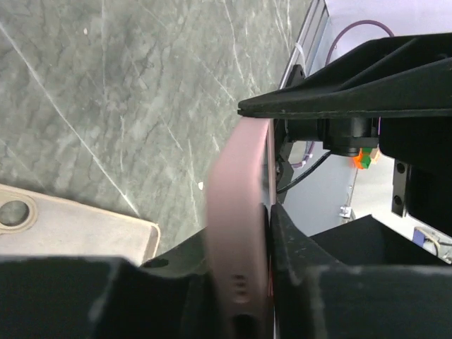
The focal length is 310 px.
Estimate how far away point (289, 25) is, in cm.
49.9
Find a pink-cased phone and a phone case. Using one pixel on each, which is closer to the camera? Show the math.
Pink-cased phone: pixel (241, 181), depth ≈ 7.3 cm
Phone case: pixel (64, 227), depth ≈ 21.7 cm
Comparison: 7.3 < 21.7
Closer to the camera: pink-cased phone
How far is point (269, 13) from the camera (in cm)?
44.0
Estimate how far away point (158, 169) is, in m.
0.291
